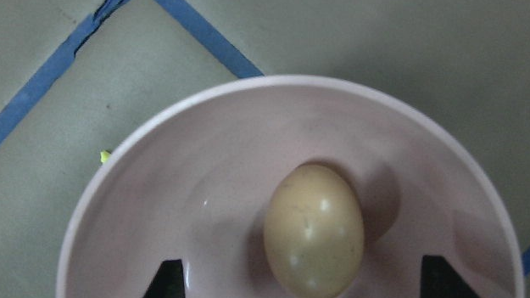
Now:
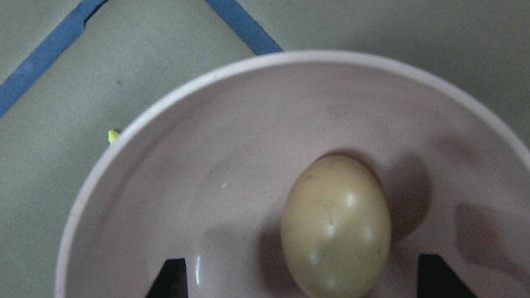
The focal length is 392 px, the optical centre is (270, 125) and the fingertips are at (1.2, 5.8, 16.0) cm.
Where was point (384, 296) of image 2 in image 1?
[363, 294]
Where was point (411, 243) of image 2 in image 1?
[385, 242]
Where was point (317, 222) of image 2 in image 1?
[295, 227]
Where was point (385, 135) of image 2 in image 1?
[355, 145]
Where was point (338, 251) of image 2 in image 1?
[315, 252]
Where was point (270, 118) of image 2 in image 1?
[250, 133]
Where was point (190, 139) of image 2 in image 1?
[176, 156]
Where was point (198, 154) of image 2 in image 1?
[184, 168]
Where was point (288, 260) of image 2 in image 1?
[271, 263]
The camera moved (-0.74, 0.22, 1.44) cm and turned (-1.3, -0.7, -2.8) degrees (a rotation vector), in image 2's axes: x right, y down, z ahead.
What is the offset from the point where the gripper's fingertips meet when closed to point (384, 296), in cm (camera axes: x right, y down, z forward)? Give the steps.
Same point in image 1: (363, 294)
Lens distortion: small
Corrected for the turn = (363, 294) rotated by (1.3, 0.7, 2.8) degrees = (359, 288)
Disparity in x = 359 − 384 = -25 px
Pixels from centre = 359 − 270 = 89 px
Depth = (focal length × move right − pixels from centre × move ahead) / disparity = (392 × (-0.74) − 89 × 1.44) / (-25) = (-290.08 − 128.16) / (-25) = -418.24 / (-25) = 16.7 cm
Right of the camera = (x − centre x) × depth / focal length = (384 − 270) × 16.7 / 392 = 4.9 cm
Down from the camera = (y − centre y) × depth / focal length = (296 − 125) × 16.7 / 392 = 7.3 cm
From the fingertips = (right, down, depth) − fingertips = (4.9, 7.3, 16.7) − (1.2, 5.8, 16.0) = (3.7, 1.5, 0.7) cm
Would the fingertips close on that exact spot? maybe
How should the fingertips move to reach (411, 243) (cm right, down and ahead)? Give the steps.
Same point in image 1: (385, 242)
Lens distortion: small
Corrected for the turn = (385, 242) rotated by (1.3, 0.7, 2.8) degrees = (384, 238)
Disparity in x = 384 − 411 = -27 px
Pixels from centre = 384 − 270 = 114 px
Depth = (focal length × move right − pixels from centre × move ahead) / disparity = (392 × (-0.74) − 114 × 1.44) / (-27) = (-290.08 − 164.16) / (-27) = -454.24 / (-27) = 16.8 cm
Right of the camera = (x − centre x) × depth / focal length = (411 − 270) × 16.8 / 392 = 6.0 cm
Down from the camera = (y − centre y) × depth / focal length = (243 − 125) × 16.8 / 392 = 5.1 cm
From the fingertips = (right, down, depth) − fingertips = (6.0, 5.1, 16.8) − (1.2, 5.8, 16.0) = (4.8, -0.7, 0.8) cm
Would the fingertips close on that exact spot? maybe
